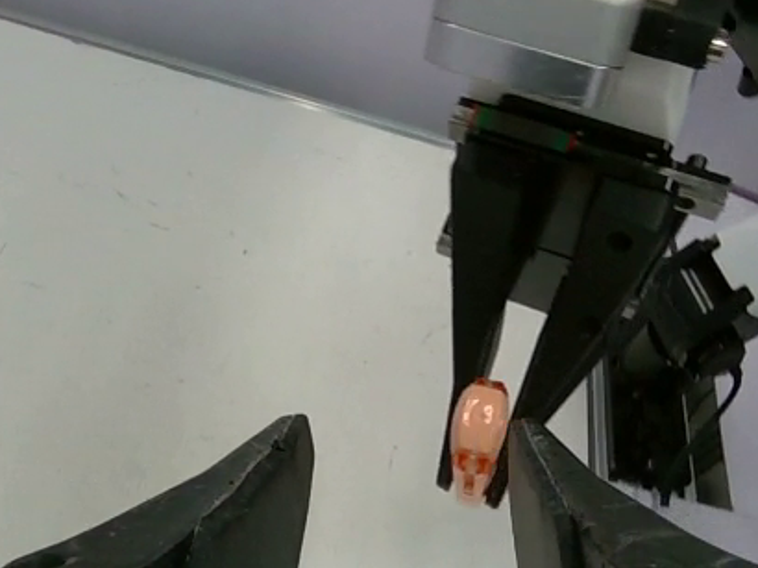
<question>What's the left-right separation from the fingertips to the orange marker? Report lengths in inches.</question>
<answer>Right by 0.7 inches</answer>
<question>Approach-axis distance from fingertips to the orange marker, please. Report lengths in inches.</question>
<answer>~1.2 inches</answer>
